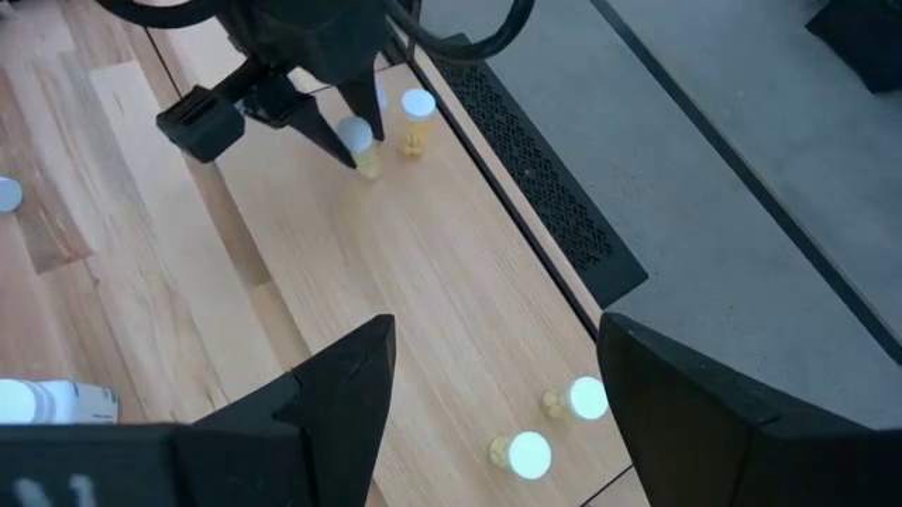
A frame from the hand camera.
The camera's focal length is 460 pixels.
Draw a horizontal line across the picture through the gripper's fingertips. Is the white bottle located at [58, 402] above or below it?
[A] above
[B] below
B
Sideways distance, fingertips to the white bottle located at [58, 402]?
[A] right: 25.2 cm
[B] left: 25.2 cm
B
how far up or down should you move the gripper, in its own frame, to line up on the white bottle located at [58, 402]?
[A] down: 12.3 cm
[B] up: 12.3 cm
A
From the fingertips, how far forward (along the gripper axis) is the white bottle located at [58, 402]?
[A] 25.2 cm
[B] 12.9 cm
B
